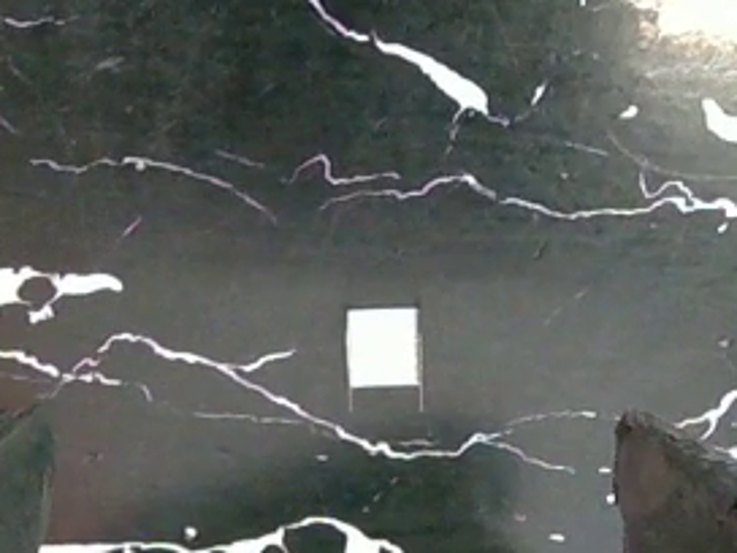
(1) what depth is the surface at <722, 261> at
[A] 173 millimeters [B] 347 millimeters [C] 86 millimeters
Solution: A
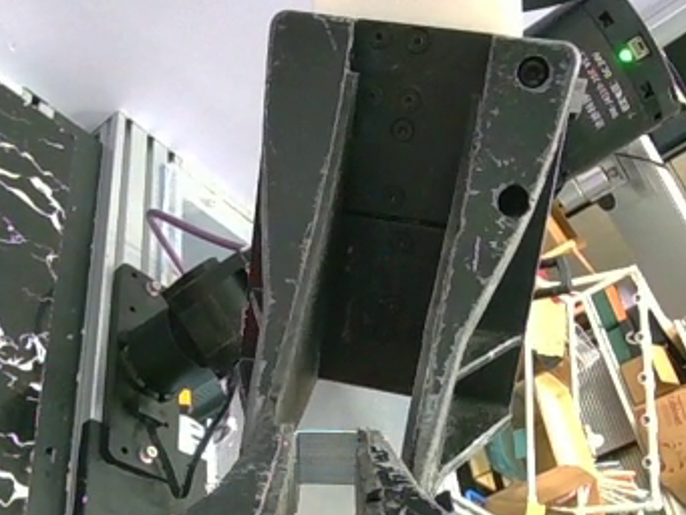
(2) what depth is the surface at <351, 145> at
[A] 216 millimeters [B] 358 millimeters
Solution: A
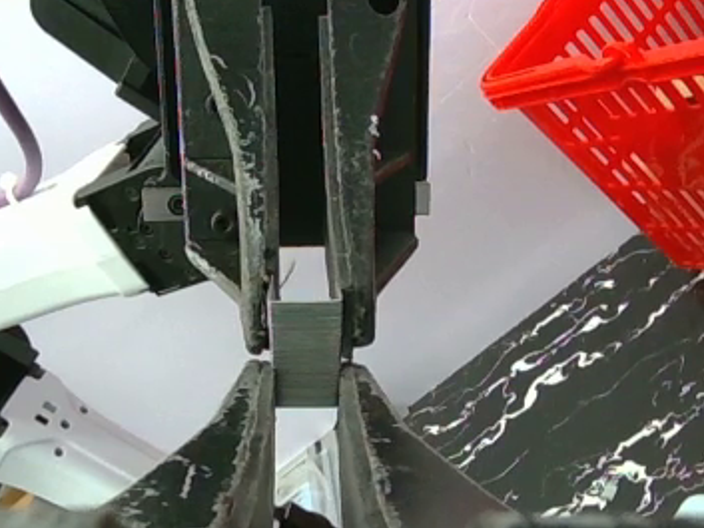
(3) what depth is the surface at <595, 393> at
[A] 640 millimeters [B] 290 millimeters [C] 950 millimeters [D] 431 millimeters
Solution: A
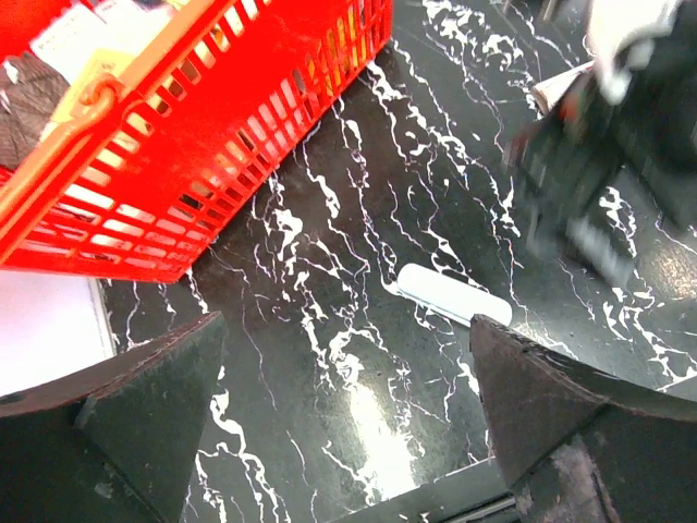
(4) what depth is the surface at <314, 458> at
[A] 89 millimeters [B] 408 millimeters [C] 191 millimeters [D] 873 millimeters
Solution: B
